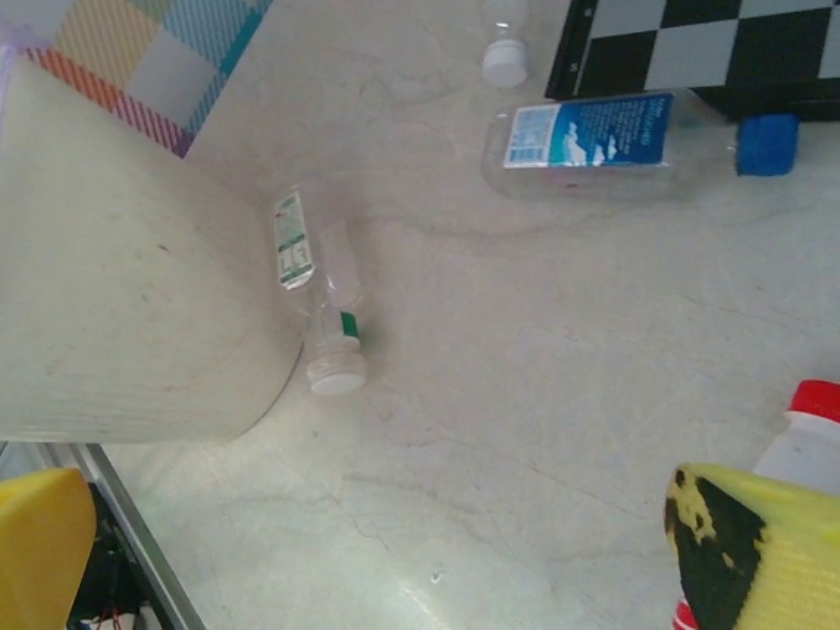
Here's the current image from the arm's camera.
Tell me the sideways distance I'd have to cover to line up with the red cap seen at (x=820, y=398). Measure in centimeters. right 19.3
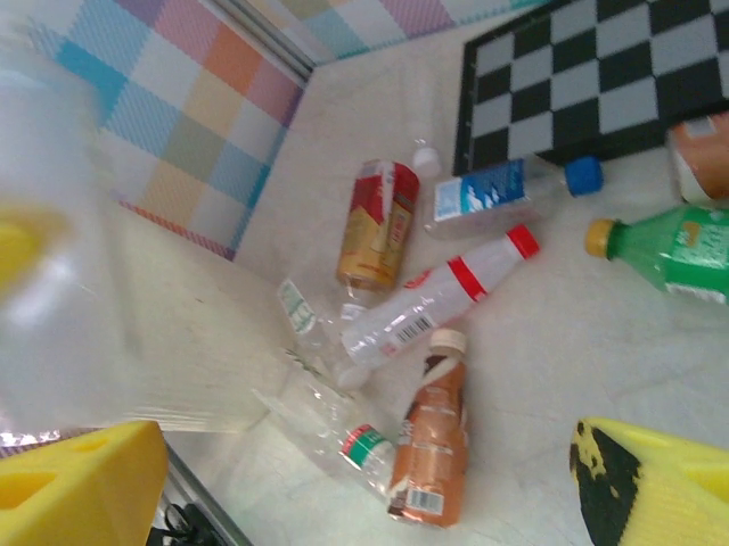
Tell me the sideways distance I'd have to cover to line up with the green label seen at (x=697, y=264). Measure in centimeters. right 20.9
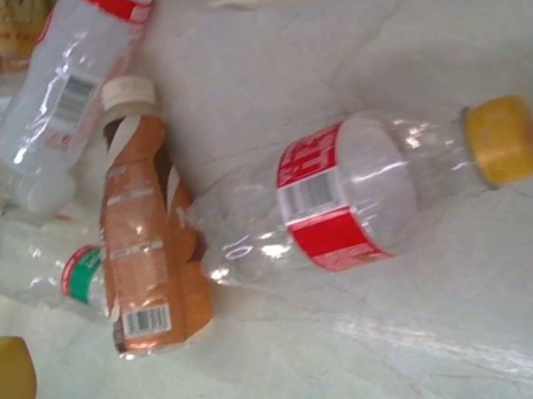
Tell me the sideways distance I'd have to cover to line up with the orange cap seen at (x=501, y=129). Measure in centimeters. right 7.1
